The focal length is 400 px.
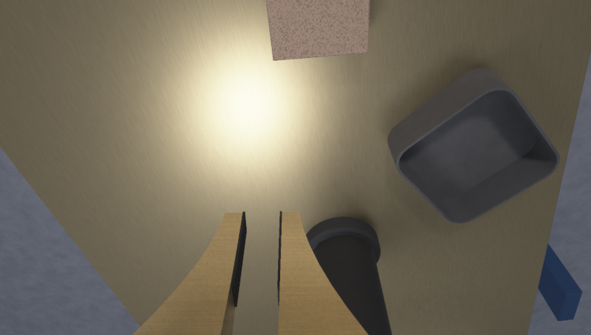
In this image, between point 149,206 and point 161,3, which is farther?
point 149,206

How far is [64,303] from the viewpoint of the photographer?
1.97 m

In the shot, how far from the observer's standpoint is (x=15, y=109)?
1.210ft

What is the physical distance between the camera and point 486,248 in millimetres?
483

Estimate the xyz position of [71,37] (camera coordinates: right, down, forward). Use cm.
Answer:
(-18.7, -10.8, 33.0)

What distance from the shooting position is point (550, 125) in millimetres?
383

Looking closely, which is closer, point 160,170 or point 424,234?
point 160,170

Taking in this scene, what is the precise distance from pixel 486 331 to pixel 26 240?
183.2 cm

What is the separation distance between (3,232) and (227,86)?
181.0 cm

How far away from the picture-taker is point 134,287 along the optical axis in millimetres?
523

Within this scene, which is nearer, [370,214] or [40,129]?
[40,129]

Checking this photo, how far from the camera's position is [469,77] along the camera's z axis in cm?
34.4

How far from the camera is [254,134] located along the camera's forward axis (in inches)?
15.21

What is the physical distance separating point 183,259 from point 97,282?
1.66 m

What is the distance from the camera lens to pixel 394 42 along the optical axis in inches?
13.17

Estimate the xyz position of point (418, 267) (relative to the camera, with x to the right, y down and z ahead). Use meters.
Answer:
(0.156, 0.127, 0.503)

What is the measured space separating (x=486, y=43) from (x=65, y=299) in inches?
86.78

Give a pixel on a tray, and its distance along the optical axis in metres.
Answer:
[472,147], 0.394 metres
